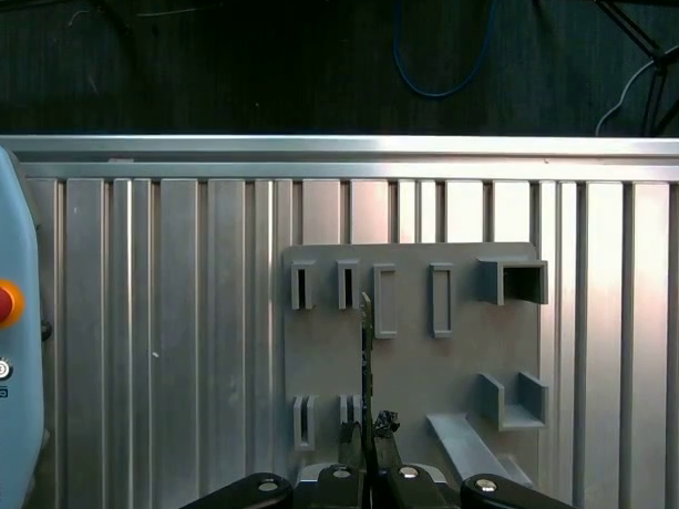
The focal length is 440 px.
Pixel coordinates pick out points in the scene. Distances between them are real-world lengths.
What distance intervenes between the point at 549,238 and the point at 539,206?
28mm

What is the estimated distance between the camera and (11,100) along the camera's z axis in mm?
1141

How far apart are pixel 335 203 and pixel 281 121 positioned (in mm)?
847

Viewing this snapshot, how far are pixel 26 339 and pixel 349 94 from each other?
98.6 centimetres

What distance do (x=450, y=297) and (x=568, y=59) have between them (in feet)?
3.62

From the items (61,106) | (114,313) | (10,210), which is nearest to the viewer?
(10,210)

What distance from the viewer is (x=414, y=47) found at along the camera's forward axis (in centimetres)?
115.1

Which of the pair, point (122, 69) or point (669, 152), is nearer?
point (669, 152)

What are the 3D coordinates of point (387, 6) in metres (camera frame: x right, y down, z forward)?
(0.125, -0.655, 1.153)

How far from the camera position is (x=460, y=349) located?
36.0 cm

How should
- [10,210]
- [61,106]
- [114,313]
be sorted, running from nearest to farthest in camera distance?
[10,210], [114,313], [61,106]

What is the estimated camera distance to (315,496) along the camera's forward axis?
0.308 feet

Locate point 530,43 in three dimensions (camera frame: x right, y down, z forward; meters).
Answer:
(0.503, -0.557, 1.155)

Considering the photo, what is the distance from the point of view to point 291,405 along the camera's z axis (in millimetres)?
358

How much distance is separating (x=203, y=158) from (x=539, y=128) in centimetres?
104.3

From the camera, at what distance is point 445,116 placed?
1.15 meters

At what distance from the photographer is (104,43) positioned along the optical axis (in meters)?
1.15

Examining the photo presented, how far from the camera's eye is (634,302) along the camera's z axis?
367mm

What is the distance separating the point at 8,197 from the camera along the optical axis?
0.32 metres

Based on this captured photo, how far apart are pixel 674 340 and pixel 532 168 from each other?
18.9cm

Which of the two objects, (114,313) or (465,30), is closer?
(114,313)

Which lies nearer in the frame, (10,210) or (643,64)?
(10,210)

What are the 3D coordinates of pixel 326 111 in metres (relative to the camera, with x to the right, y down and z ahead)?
(-0.035, -0.372, 1.142)
